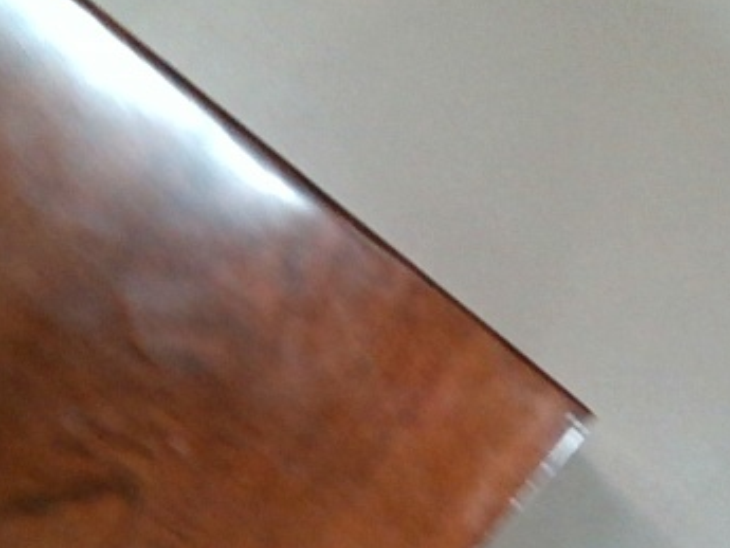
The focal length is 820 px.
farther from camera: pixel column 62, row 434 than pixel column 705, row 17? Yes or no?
no

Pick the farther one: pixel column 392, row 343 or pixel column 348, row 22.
pixel column 348, row 22

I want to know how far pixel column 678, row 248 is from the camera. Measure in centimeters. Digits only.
46.4

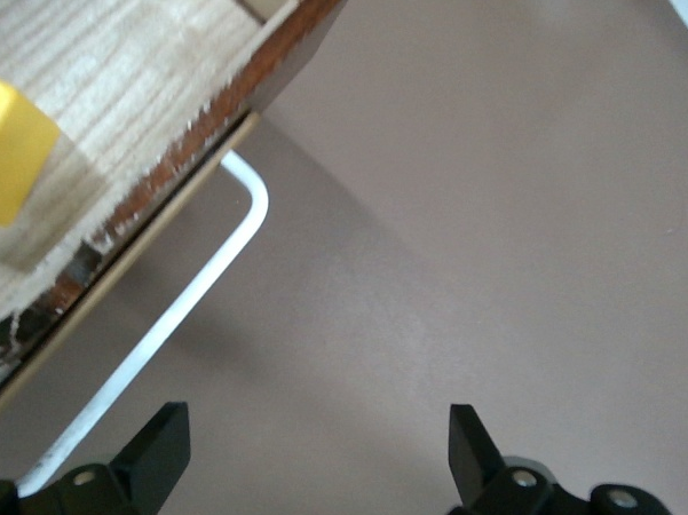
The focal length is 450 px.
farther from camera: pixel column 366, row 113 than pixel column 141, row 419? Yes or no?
yes

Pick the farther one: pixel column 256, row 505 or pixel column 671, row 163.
pixel column 671, row 163

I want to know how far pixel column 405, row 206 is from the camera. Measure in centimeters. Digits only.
36.4

